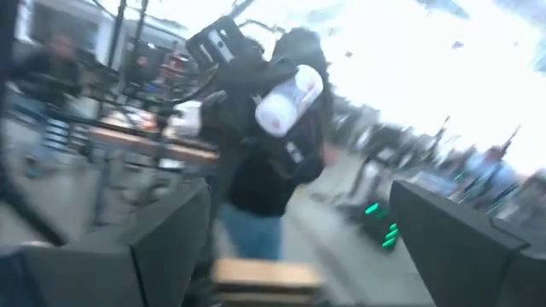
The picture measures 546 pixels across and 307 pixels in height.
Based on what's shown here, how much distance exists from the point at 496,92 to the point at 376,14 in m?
1.757

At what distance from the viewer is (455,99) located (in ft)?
11.545

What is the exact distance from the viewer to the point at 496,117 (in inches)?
134.09

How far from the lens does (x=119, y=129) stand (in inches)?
59.09

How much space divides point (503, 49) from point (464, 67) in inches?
16.34

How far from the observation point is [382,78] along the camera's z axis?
3.737 m

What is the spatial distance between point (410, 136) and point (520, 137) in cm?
121.8

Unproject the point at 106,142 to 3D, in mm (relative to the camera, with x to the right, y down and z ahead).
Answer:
(-873, -55, 1434)

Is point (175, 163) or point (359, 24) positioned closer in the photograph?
point (175, 163)

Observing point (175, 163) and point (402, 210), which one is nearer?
point (402, 210)

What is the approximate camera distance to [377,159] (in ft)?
12.565

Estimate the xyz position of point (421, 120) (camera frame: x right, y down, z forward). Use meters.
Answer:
(1.968, -0.438, 3.696)

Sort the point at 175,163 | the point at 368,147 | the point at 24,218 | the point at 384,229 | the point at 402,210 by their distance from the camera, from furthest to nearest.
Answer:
the point at 368,147
the point at 384,229
the point at 175,163
the point at 24,218
the point at 402,210

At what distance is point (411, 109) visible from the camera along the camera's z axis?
3710mm

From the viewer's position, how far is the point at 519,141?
3335mm

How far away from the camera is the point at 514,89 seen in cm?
330.3

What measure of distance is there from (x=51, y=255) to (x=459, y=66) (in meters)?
4.245

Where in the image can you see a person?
[265, 170]
